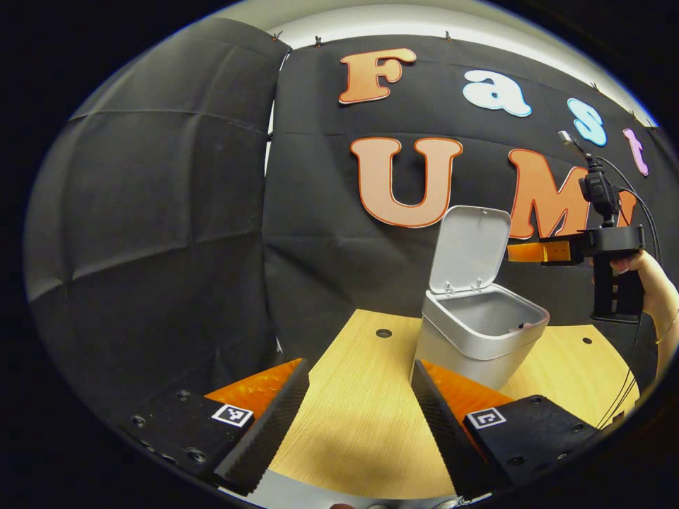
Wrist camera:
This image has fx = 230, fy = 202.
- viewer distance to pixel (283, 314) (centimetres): 86.4
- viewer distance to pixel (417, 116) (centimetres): 53.8
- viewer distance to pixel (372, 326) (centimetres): 78.4
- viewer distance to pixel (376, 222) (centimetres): 72.0
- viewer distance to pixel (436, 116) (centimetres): 51.6
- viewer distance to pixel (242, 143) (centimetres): 58.1
